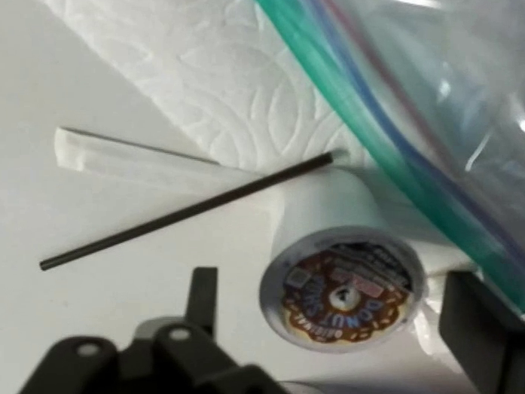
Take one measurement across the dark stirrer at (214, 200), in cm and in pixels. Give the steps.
True size: about 12.1 cm
Edge pixels: (40, 267), (335, 155)
Size in pixels = sqrt((335 - 40)^2 + (267 - 155)^2) = 316 px
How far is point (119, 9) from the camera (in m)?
0.156
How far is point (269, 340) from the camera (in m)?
0.248
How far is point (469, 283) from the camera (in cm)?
15.0
